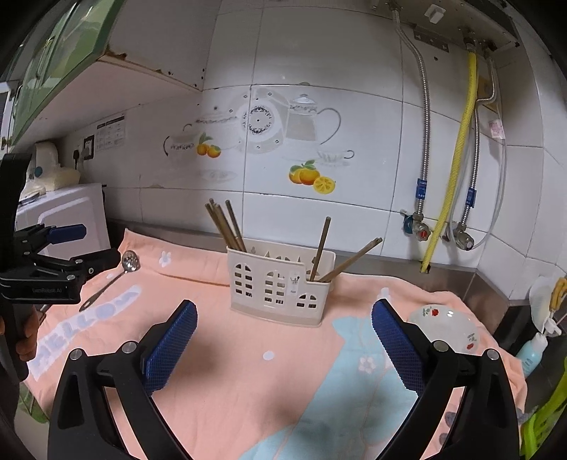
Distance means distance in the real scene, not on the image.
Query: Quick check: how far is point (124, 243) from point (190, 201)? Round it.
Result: Approximately 10 inches
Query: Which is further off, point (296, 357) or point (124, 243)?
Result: Point (124, 243)
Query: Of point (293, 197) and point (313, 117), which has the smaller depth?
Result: Point (313, 117)
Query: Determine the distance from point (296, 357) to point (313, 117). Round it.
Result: Approximately 18 inches
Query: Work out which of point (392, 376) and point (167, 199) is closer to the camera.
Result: Point (392, 376)
